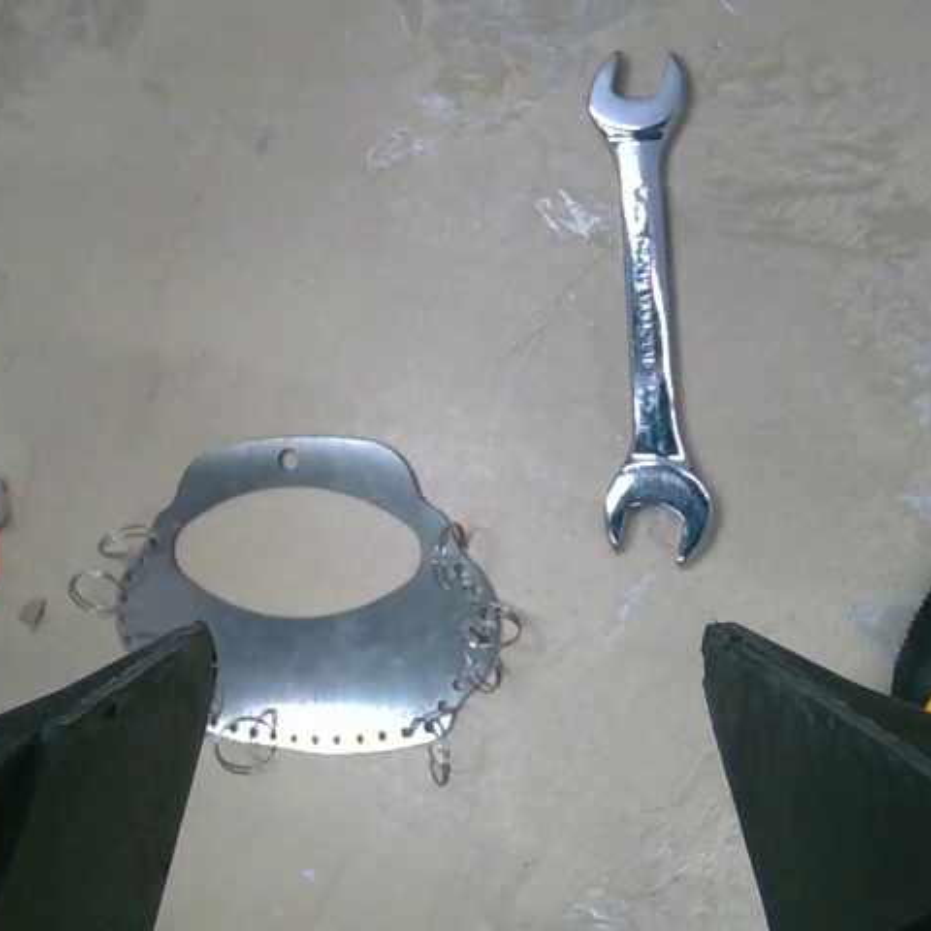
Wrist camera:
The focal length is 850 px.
- Would the horizontal pixel coordinate of the centre be larger than that of the spanner at x=656, y=480?
A) yes B) no
- B)
- If only the spanner at x=656, y=480 can be moved, which way, right or left, should it go in the camera image to line up with the gripper?
A) right B) left
- B)
